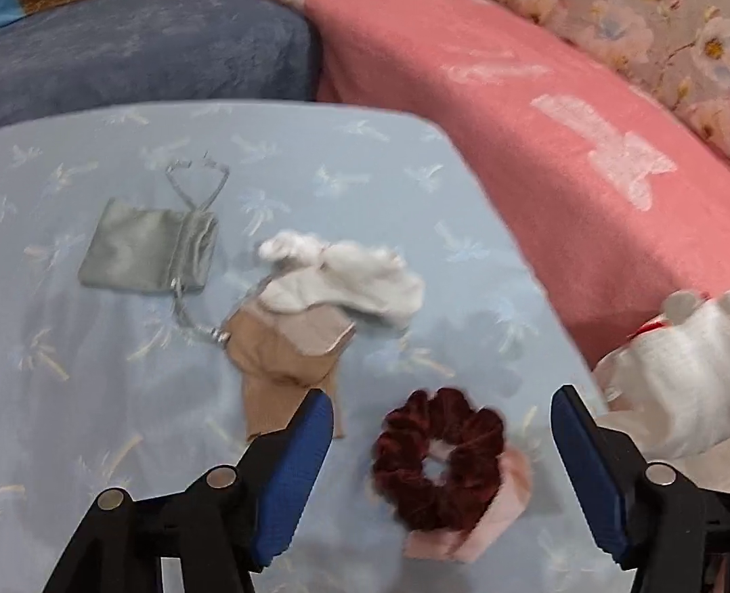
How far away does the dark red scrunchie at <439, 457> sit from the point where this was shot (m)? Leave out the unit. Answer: 0.227
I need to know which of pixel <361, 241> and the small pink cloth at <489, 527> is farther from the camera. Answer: pixel <361, 241>
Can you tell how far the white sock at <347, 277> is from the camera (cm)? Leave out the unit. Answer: 23.6
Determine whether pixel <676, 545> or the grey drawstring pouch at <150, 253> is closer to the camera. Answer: pixel <676, 545>
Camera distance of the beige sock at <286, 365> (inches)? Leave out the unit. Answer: 8.9
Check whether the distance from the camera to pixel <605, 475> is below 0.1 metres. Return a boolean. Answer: true
